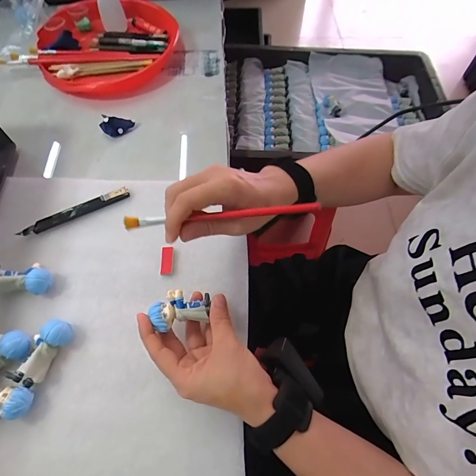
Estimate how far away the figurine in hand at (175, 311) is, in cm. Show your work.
Opposite edges: (147, 315), (210, 300)
True size across the view ≈ 6.3 cm
Size in the image = √((210 − 147)² + (315 − 300)²) = 65 px
Focal length ≈ 300 px
Distance from the camera = focal length × true size / size in the image = 300 × 6.3 / 65 = 29.1 cm
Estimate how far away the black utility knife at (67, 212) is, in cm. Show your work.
Opposite edges: (16, 235), (129, 190)
True size across the view ≈ 15.6 cm
Size in the image = √((129 − 16)² + (235 − 190)²) = 122 px
Distance from the camera = focal length × true size / size in the image = 300 × 15.6 / 122 = 38.4 cm
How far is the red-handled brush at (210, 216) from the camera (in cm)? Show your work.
Opposite edges: (123, 223), (319, 208)
True size across the view ≈ 16.8 cm
Size in the image = √((319 − 123)² + (223 − 208)²) = 197 px
Distance from the camera = focal length × true size / size in the image = 300 × 16.8 / 197 = 25.6 cm
